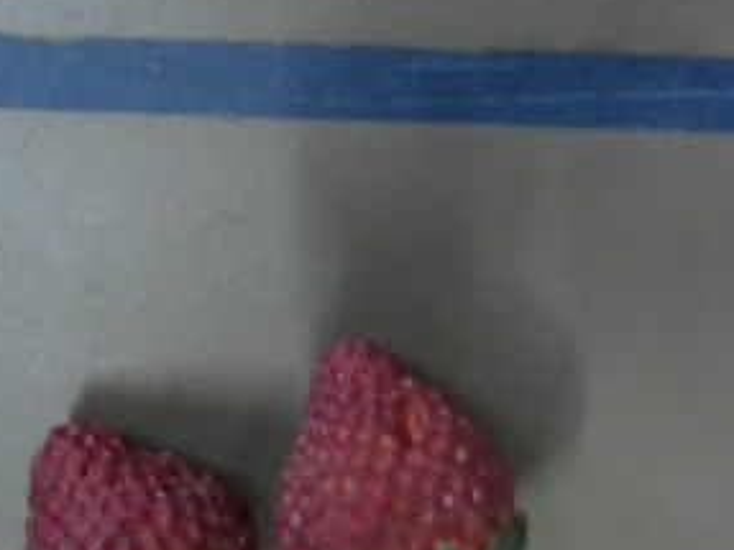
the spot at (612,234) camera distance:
155 mm.
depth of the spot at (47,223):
159 mm.
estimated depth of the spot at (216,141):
152 mm.
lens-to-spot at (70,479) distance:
161 mm.
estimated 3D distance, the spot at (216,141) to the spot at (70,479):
50 mm.
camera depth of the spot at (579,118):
148 mm.
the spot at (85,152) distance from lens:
154 mm.
